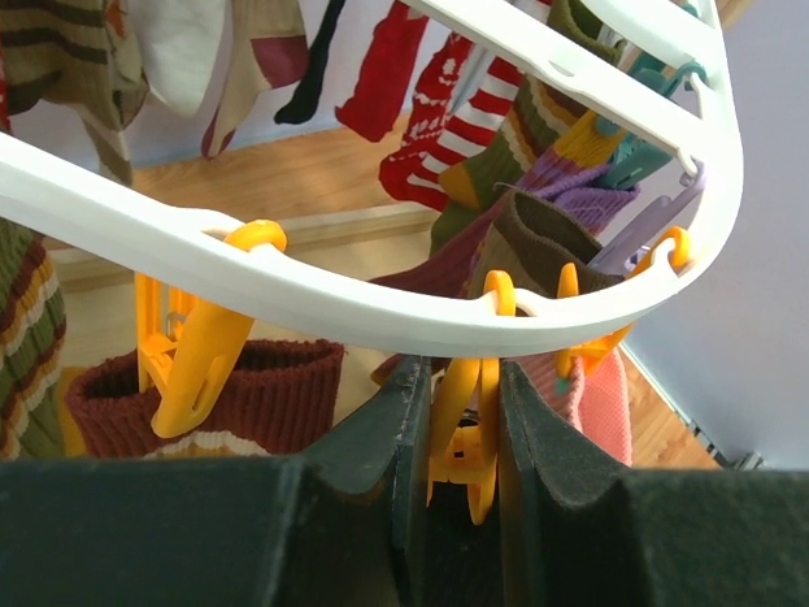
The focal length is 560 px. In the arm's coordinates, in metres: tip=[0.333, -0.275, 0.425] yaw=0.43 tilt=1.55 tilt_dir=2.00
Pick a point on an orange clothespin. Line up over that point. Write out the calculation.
Orange clothespin: at (466, 438)
Spot straight below the gripper: (465, 370)
Gap right in the picture ≈ 0.001 m
Gap up in the picture ≈ -0.019 m
Picture right, in the arm's axes = (cos(yaw), sin(yaw)) = (cos(0.43), sin(0.43)) = (0.909, 0.417)
Picture up, in the arm's axes = (-sin(yaw), cos(yaw)) = (-0.417, 0.909)
Move = gap right · picture right + gap up · picture up = 0.001 · (0.909, 0.417) + (-0.019) · (-0.417, 0.909) = (0.009, -0.017) m
New position = tip + move = (0.333, -0.275) + (0.009, -0.017) = (0.342, -0.292) m
Length of the move = √(0.009² + (-0.017)²) = 0.019 m
Already lined up (within 0.02 m)? 0.019 < 0.02, so yes
